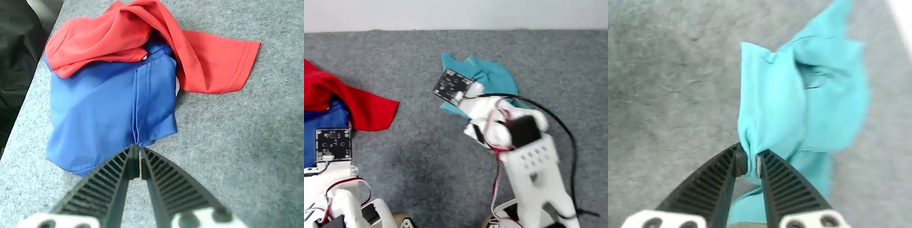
Which sits in front relative to the camera, the spot at pixel (889, 102) or the spot at pixel (664, 94)? Reply in plain English.
Of the spot at pixel (889, 102) and the spot at pixel (664, 94), the camera is closer to the spot at pixel (664, 94).
Compare the depth of the spot at pixel (626, 105) and the spot at pixel (870, 23); which is closer to the camera? Reply in plain English.
In the depth comparison of the spot at pixel (626, 105) and the spot at pixel (870, 23), the closer one is the spot at pixel (626, 105).
For this image, determine the depth of the spot at pixel (636, 186). Use centimetres. Reply in plain English.
Measured from the camera, the spot at pixel (636, 186) is 24.6 centimeters away.
How far into the scene is the spot at pixel (842, 190), counting from the camera? Use centimetres. Reply in plain English.
Seen from the camera, the spot at pixel (842, 190) lies at a depth of 33.7 centimeters.
How far away does the spot at pixel (695, 32) sit from the point where this was shot? Use centimetres. Reply in plain English.
Judging by eye, the spot at pixel (695, 32) is 26.4 centimeters from the camera.
